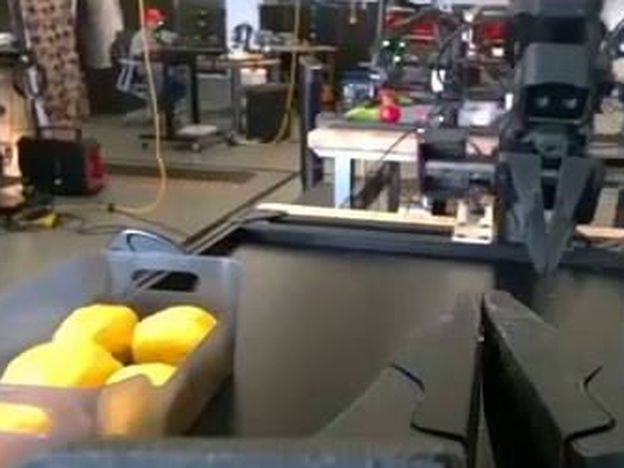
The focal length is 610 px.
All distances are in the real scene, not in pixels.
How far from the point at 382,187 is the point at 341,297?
2.220 meters

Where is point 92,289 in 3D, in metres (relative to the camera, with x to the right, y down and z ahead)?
(-0.168, 0.043, 0.514)

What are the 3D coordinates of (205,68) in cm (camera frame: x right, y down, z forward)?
(-82.8, -134.2, 507.2)

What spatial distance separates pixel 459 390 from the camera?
6.6cm

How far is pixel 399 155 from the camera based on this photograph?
1782 millimetres

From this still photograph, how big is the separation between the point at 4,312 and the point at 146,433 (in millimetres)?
149

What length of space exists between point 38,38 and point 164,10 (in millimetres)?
987

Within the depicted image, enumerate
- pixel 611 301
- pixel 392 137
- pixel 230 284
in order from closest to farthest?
pixel 230 284 → pixel 611 301 → pixel 392 137

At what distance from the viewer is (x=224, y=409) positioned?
437mm

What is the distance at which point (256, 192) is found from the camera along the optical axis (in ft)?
13.844

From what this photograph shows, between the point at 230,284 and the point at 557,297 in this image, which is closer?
the point at 230,284

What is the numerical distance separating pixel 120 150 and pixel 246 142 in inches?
40.16

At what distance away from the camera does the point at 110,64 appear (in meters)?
5.025

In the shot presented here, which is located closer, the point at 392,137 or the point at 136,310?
the point at 136,310

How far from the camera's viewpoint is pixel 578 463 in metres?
0.054

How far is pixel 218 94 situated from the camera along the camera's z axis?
517.9cm

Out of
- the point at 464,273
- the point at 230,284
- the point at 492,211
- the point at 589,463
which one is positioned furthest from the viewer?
the point at 492,211

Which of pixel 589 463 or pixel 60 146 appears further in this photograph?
pixel 60 146

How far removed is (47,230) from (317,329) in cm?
345.1

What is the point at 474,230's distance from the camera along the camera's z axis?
761 mm

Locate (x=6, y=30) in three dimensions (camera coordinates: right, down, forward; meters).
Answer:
(-1.914, -1.305, 4.232)

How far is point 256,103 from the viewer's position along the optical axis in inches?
206.59

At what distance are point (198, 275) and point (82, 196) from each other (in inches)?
157.21
